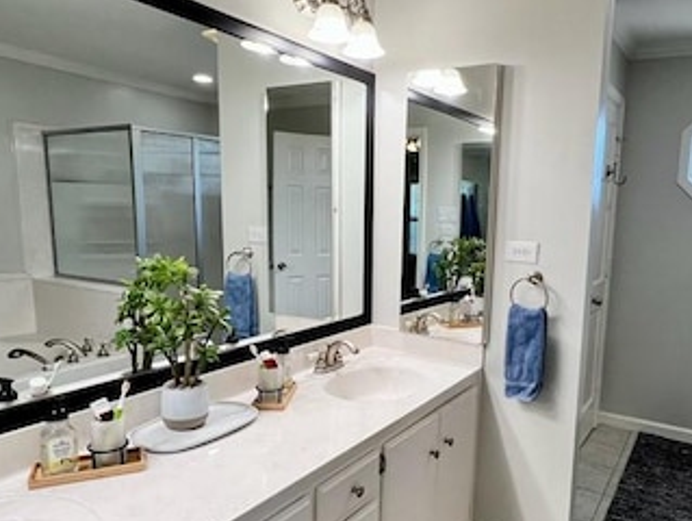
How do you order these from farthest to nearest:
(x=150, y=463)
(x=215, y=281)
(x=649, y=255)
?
(x=649, y=255)
(x=215, y=281)
(x=150, y=463)

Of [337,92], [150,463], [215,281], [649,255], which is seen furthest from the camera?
[649,255]

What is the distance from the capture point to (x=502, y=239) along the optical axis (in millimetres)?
2098

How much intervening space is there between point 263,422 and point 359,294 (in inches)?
36.4

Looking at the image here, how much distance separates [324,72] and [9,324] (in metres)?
1.42

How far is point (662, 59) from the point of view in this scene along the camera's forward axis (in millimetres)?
3119

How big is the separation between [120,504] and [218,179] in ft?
3.44

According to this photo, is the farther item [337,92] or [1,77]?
[337,92]

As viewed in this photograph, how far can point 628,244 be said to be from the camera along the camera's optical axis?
10.7 ft

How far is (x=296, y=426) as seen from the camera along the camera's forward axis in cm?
159

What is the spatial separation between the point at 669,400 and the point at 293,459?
2.93m

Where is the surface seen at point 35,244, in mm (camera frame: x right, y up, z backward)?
(-743, 32, -1437)

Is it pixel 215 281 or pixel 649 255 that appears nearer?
pixel 215 281

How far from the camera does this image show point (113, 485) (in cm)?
127

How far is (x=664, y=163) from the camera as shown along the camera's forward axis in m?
3.13

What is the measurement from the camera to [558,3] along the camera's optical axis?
6.27 ft

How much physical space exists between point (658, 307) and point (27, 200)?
132 inches

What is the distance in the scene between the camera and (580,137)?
6.20 ft

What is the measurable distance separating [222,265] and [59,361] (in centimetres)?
59

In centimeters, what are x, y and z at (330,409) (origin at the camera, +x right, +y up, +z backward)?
(-3, -49, -174)

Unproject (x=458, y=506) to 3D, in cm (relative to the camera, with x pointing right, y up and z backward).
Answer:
(48, -102, -209)

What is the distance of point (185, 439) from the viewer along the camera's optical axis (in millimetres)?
1476
